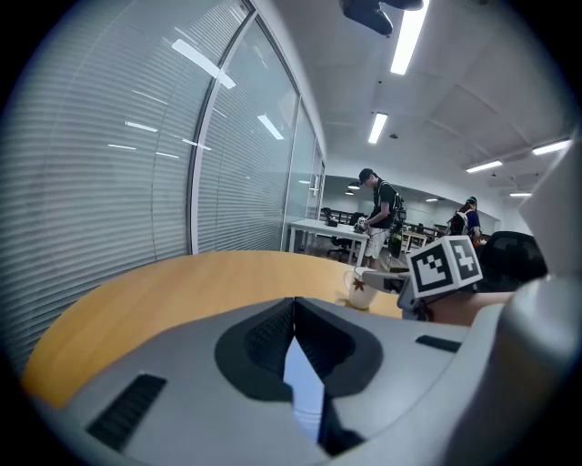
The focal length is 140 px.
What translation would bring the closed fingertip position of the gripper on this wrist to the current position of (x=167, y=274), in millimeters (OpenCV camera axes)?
(-405, 78, 228)

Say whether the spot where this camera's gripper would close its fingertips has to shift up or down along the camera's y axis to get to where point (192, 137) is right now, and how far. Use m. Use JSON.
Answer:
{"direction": "up", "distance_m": 0.473}

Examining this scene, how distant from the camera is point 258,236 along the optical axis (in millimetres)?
1173

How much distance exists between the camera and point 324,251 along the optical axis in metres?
3.330

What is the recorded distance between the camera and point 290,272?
0.493 metres

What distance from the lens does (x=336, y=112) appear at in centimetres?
287.8

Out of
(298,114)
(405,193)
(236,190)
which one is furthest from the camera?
(405,193)

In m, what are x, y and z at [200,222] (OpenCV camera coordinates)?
(-0.458, -0.053, 0.609)

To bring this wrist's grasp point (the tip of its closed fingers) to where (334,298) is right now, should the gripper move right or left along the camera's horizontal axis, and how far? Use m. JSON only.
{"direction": "right", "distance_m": 0.111}

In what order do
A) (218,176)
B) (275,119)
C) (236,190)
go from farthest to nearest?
(275,119), (236,190), (218,176)

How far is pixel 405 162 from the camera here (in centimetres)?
345.1

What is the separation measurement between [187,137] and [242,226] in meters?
0.629

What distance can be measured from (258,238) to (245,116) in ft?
3.044

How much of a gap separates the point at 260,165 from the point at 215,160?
17.35 inches

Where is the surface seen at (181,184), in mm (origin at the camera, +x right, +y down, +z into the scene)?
(-475, -209, 474)

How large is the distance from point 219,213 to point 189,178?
258 mm

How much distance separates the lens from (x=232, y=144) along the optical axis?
0.671 metres

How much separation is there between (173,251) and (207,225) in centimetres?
22.1

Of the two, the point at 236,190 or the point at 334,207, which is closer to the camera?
the point at 236,190

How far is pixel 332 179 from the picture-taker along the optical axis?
5115 mm

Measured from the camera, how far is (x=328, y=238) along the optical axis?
15.732ft

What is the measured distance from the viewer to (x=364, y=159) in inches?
154.57

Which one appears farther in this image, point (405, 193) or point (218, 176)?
point (405, 193)

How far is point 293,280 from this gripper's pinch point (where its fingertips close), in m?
0.344

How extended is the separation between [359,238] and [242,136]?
1.568 metres

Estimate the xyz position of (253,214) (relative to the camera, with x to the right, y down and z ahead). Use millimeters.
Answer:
(-304, -146, 1037)

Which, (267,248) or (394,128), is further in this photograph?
(394,128)
